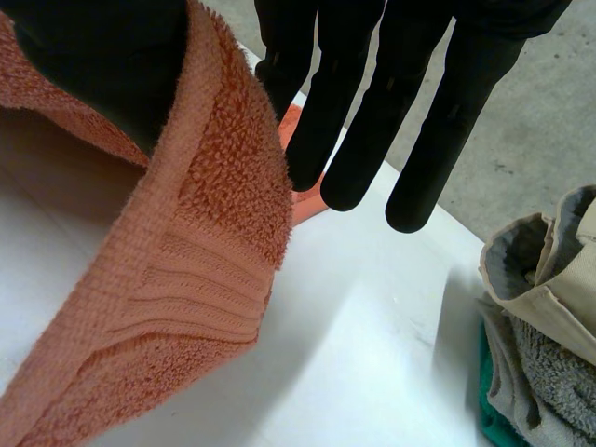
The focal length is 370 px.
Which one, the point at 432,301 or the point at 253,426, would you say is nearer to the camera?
the point at 253,426

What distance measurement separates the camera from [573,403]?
191 mm

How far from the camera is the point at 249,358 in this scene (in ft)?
0.617

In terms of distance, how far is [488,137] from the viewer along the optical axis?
0.568 meters

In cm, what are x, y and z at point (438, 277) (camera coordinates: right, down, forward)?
(15.3, 6.1, 39.0)

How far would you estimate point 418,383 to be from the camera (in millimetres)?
246

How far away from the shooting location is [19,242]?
0.167 metres

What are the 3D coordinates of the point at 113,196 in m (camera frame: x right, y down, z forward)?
(-0.108, -0.015, 0.218)

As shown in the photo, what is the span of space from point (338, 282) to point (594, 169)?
1.576ft

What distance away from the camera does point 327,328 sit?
0.237 m

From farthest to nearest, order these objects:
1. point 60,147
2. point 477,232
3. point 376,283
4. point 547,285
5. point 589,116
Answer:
1. point 477,232
2. point 589,116
3. point 376,283
4. point 60,147
5. point 547,285

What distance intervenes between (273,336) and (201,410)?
6.0 centimetres

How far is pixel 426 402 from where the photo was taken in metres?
0.236

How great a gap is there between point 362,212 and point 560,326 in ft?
0.789

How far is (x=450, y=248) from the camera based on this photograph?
0.488m

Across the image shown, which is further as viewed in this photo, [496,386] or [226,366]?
[496,386]

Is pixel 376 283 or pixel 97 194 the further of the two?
pixel 376 283

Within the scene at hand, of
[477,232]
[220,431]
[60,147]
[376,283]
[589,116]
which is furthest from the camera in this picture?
[477,232]

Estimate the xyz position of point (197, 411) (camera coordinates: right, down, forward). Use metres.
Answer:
(-0.041, 0.081, 0.155)

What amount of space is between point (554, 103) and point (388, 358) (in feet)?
1.602

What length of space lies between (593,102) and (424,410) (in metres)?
0.513

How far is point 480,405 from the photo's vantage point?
0.859 ft

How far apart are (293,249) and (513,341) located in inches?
6.78
